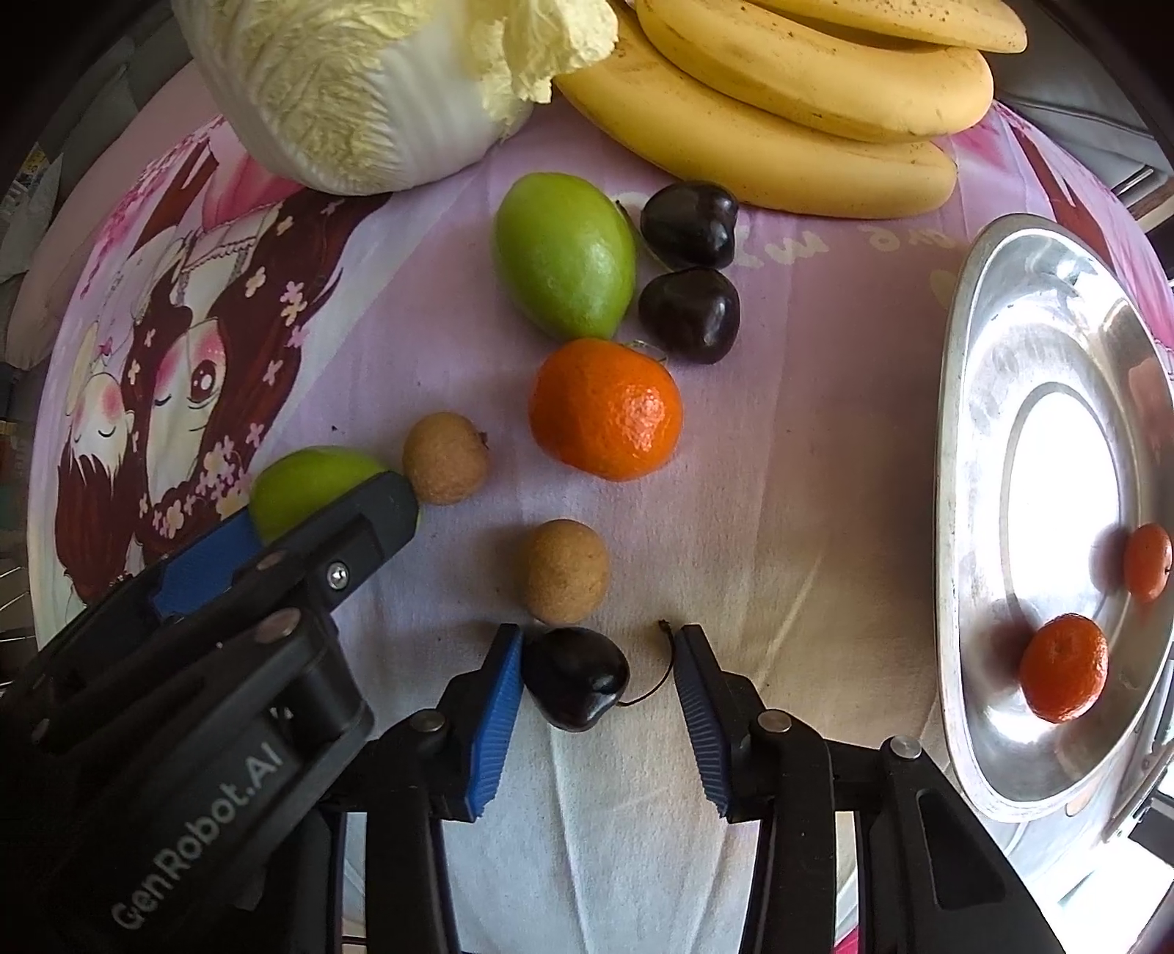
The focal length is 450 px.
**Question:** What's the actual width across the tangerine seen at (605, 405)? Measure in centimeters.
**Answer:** 3.5

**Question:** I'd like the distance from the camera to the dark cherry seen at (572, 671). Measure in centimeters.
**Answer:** 11.0

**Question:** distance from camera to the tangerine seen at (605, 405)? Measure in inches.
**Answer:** 3.7

